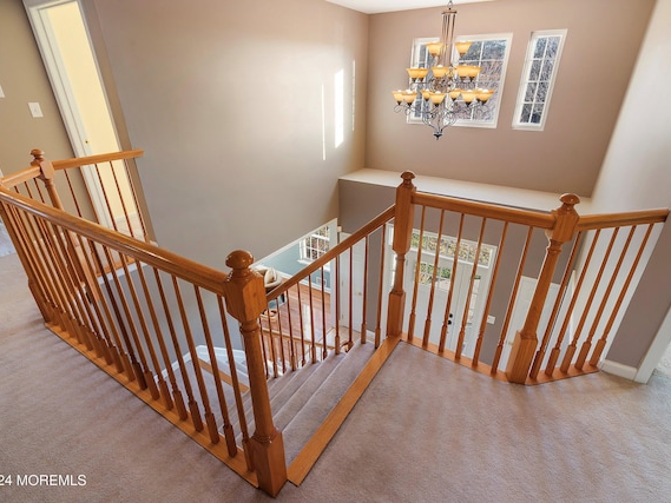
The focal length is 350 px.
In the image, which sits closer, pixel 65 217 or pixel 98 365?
pixel 65 217

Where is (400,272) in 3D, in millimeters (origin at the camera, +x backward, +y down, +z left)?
(-2214, 137, -419)

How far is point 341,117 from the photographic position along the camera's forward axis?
207 inches

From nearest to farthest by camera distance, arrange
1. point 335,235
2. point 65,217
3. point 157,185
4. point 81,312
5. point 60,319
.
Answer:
point 65,217 < point 81,312 < point 60,319 < point 157,185 < point 335,235

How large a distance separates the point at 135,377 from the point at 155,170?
6.29 feet

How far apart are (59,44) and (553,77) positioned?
5.49 meters

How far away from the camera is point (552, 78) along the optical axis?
4339 mm

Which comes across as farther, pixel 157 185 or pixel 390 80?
pixel 390 80

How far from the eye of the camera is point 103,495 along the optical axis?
1417 mm

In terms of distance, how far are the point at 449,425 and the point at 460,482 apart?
10.8 inches

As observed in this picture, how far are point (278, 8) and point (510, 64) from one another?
3.01m

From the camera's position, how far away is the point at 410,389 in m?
1.93

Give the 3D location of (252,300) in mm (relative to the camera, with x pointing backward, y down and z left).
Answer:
(-1035, 147, 243)

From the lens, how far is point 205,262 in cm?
384

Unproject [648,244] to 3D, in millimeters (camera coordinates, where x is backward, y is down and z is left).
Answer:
(-1799, -38, -1675)

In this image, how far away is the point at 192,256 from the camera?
3.68 metres

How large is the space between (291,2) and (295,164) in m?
1.78

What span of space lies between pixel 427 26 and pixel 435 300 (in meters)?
4.09

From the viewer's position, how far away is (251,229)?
428 cm

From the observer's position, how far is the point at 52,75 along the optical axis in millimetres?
3235

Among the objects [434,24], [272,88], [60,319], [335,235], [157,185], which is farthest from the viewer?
[335,235]

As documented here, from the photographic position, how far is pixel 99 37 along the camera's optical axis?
8.45 feet

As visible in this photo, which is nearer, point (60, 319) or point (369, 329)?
point (60, 319)
